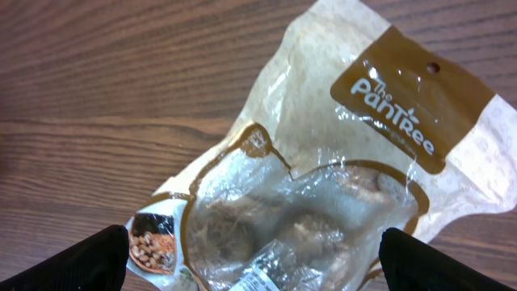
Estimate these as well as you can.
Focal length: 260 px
To grasp the crinkled plastic bag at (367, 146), the jaws have to slide right.
The arm brings its fingertips to the white barcode sticker by translating the gripper 0.1 centimeters left, 6.2 centimeters down and 3.3 centimeters forward.
The fingertips would draw level with the crinkled plastic bag after a forward move of 5.7 centimeters.
